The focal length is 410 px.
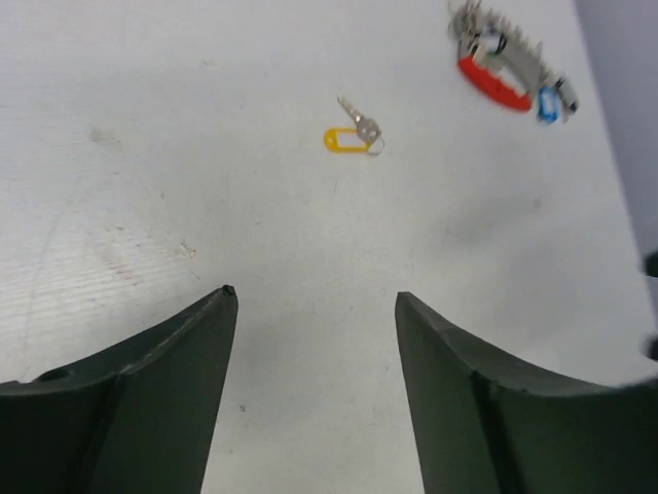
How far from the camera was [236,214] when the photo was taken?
0.321 m

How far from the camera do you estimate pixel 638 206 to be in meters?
0.576

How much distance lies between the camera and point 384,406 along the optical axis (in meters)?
0.357

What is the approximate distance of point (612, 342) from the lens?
0.505 meters

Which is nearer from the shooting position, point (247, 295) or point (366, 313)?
point (247, 295)

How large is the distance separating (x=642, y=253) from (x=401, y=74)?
1.481 ft

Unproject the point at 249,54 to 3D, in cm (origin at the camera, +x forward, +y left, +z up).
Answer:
(34.1, 6.6, 16.8)

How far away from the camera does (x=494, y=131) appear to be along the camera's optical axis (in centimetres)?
45.8

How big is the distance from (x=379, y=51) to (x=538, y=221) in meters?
0.264

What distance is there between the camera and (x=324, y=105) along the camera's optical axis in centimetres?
36.7

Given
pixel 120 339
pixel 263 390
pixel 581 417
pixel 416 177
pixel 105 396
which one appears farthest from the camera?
pixel 416 177

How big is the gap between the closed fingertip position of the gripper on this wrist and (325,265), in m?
0.199

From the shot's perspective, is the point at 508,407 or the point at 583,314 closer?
the point at 508,407

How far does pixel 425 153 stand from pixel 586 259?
267mm

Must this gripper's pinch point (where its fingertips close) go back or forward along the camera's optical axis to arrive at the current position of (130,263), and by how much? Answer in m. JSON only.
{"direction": "forward", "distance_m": 0.135}

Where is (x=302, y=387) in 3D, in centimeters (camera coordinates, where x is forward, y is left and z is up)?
(32.7, 1.9, -11.0)

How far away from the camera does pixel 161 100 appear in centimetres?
30.7

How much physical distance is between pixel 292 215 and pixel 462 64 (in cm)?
26.9

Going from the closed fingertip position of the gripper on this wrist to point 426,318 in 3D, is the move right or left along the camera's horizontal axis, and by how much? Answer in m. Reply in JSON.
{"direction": "right", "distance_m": 0.032}

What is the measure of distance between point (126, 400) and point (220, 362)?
0.196ft

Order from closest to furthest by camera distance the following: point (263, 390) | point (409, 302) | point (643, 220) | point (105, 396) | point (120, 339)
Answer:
point (105, 396) < point (409, 302) < point (120, 339) < point (263, 390) < point (643, 220)

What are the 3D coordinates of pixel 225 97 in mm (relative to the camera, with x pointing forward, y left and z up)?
(329, 83, 126)

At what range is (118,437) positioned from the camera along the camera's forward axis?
70 millimetres

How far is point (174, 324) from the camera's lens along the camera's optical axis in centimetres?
10.6

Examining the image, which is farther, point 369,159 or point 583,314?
point 583,314

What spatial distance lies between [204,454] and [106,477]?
1.96 inches

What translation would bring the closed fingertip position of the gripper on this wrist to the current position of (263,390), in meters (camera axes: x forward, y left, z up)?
(0.165, 0.044, -0.091)
